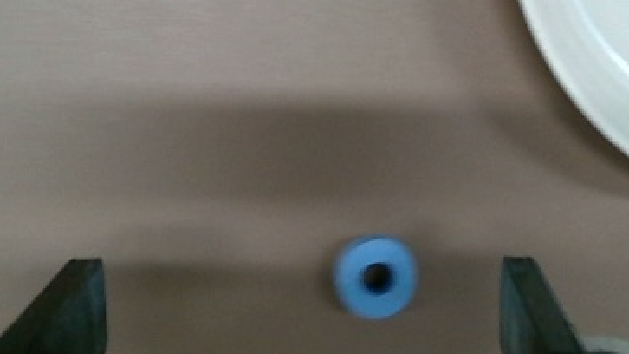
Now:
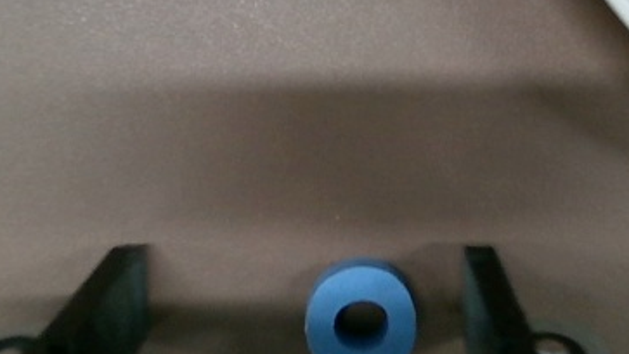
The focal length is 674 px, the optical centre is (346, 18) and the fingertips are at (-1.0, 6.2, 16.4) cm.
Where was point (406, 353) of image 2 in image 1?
[407, 296]
